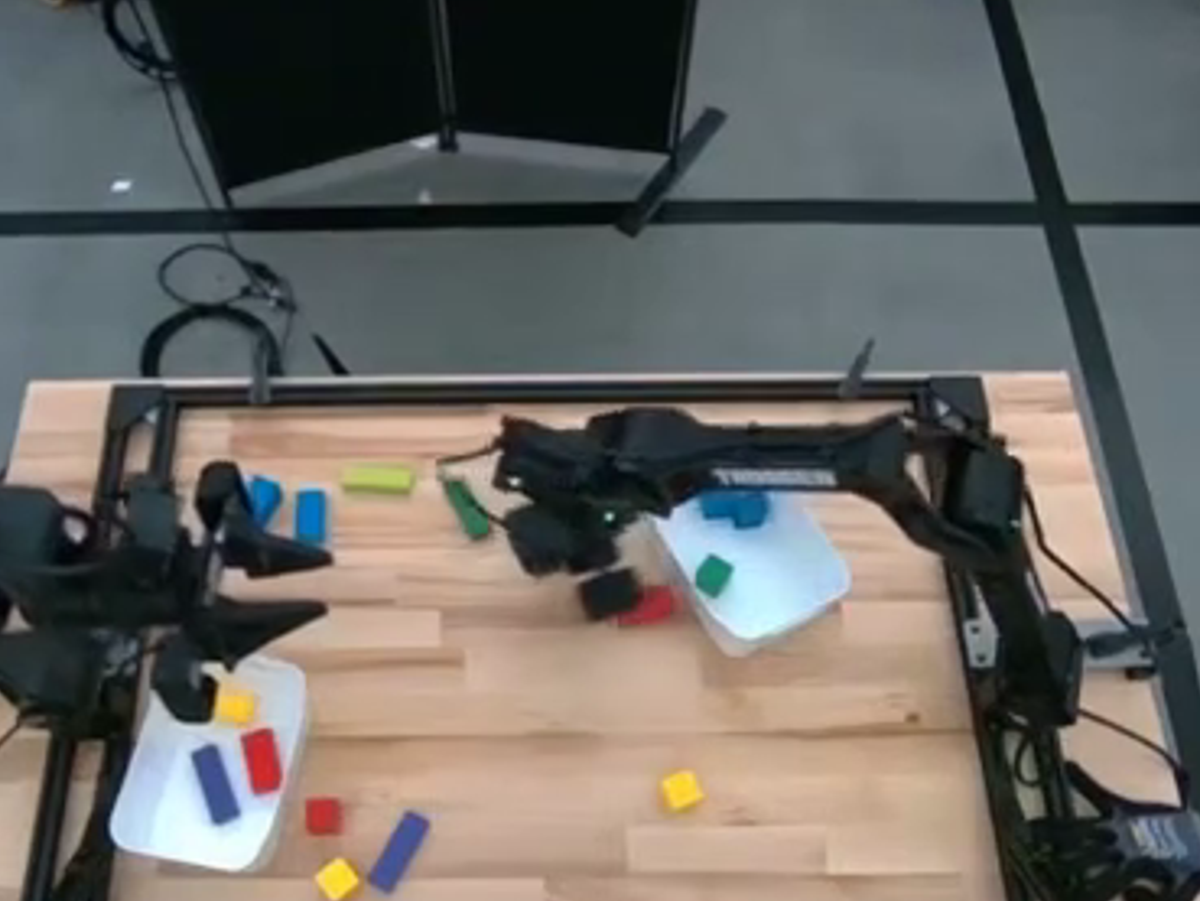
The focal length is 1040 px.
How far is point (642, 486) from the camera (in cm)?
79.9
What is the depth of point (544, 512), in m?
0.938
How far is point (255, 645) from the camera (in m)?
0.697
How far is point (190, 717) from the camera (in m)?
0.664
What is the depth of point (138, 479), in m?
0.664
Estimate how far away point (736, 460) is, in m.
0.774
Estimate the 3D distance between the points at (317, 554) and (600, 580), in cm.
32.2
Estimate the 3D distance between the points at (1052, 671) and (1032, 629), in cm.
6.3
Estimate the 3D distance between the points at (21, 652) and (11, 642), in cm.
1.2
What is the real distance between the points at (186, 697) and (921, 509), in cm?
50.5
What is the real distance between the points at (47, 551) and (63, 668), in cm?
30.9
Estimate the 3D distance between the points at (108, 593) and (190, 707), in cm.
9.6
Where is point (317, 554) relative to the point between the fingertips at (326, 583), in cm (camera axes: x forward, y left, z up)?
0.9, 0.9, 2.0
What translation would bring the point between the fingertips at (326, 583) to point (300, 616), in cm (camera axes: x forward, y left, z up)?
-1.9, 1.3, -2.1
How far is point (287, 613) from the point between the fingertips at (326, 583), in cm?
3.7
